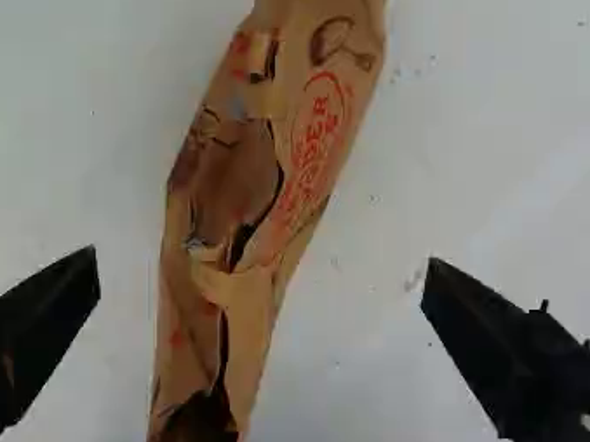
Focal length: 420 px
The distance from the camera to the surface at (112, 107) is 53.3 centimetres.
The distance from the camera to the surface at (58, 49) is 50.6 centimetres.
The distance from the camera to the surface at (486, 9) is 53.4 centimetres.
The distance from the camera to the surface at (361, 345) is 65.8 centimetres.
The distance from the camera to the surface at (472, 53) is 54.8 centimetres.
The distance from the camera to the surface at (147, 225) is 58.3 centimetres.
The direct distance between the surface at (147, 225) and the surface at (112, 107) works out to 17.2 centimetres.
